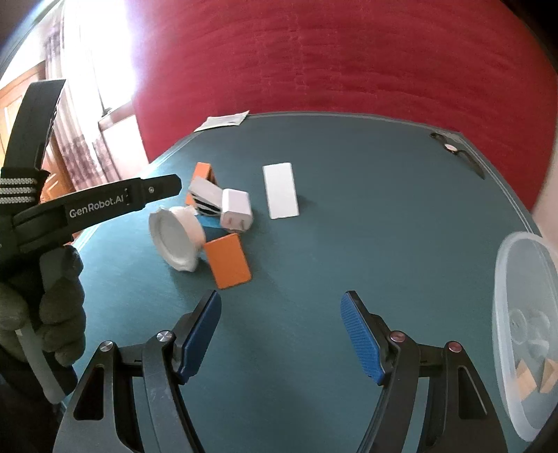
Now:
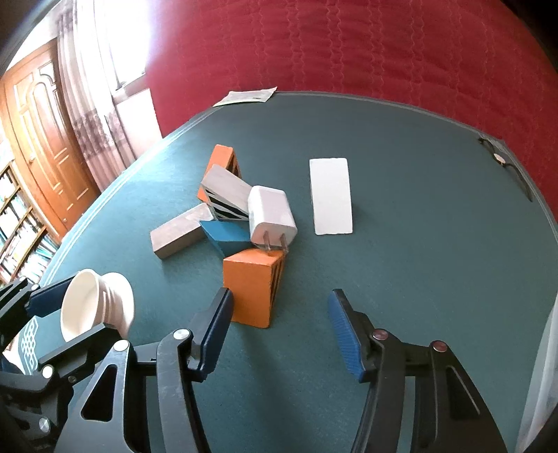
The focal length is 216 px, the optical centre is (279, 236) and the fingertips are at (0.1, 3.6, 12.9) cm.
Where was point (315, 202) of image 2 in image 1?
[269, 197]
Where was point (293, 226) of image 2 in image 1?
[250, 214]
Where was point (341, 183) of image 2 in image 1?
[288, 181]
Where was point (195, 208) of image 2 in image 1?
[184, 208]
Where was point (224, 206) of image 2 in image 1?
[205, 205]
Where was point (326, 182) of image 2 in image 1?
[276, 181]
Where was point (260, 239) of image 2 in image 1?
[227, 224]
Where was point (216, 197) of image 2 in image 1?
[199, 199]
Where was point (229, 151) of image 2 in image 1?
[207, 166]
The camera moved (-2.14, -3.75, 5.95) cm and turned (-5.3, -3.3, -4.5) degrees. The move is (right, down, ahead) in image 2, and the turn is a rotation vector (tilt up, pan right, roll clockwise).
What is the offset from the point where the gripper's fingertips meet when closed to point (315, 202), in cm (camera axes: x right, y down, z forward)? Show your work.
Same point in image 1: (269, 197)
Lens distortion: small
Corrected for the turn = (269, 197) rotated by (5.3, 3.3, 4.5) degrees = (285, 176)
Shift in x = 285 − 315 = -30 px
Pixels from centre = 285 − 279 = 6 px
Depth = (focal length × move right − pixels from centre × move ahead) ÷ shift = (216 × (-2.14) − 6 × 5.95) ÷ (-30) = (-462.24 − 35.7) ÷ (-30) = -497.94 ÷ (-30) = 16.6 cm
Right of the camera = (x − centre x) × depth ÷ focal length = (315 − 279) × 16.6 ÷ 216 = 2.8 cm
Down from the camera = (y − centre y) × depth ÷ focal length = (202 − 236) × 16.6 ÷ 216 = -2.6 cm
From the fingertips = (right, down, depth) − fingertips = (2.8, -2.6, 16.6) − (0.1, 3.6, 12.9) = (2.7, -6.2, 3.7) cm
Would the fingertips close on that exact spot? no
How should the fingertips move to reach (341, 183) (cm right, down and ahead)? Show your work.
Same point in image 1: (288, 181)
Lens distortion: too large to triangulate
Depth ≈ 15.6 cm
Right of the camera ≈ 4.7 cm
Down from the camera ≈ -4.0 cm
From the fingertips = (right, down, depth) − fingertips = (4.7, -4.0, 15.6) − (0.1, 3.6, 12.9) = (4.6, -7.6, 2.7) cm
Would the fingertips close on that exact spot? no
